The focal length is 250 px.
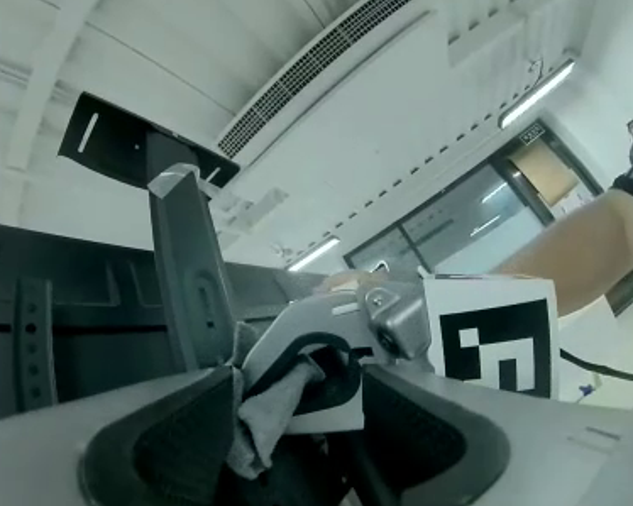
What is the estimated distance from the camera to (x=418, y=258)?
3.580 metres

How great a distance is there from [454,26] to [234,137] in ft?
6.047

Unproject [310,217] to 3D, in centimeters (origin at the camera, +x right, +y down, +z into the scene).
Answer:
(-7.0, -42.9, 304.3)

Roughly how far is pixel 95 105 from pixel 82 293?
223mm

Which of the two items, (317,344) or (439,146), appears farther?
(439,146)

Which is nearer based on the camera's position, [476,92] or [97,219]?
[97,219]

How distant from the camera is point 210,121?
1364 millimetres

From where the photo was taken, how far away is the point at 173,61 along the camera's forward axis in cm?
96.0

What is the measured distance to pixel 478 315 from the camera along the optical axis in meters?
0.109

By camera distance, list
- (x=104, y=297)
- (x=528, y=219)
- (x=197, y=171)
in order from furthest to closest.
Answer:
(x=528, y=219) > (x=197, y=171) > (x=104, y=297)

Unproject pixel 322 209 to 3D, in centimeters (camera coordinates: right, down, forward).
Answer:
(7.3, -52.5, 300.5)

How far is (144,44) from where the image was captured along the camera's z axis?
81.8cm

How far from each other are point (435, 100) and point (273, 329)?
2714 millimetres

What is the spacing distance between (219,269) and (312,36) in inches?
60.56

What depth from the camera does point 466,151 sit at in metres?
3.002

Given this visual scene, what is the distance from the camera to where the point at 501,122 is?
205.2cm

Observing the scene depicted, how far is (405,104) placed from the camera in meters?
1.569

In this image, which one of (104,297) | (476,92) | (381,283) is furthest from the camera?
(476,92)

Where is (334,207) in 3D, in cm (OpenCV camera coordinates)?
(22.3, -56.7, 312.5)

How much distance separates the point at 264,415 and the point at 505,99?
394.2cm

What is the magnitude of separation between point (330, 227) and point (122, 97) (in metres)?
2.935

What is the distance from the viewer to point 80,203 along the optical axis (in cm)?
127.8

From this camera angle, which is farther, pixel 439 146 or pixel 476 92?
pixel 439 146
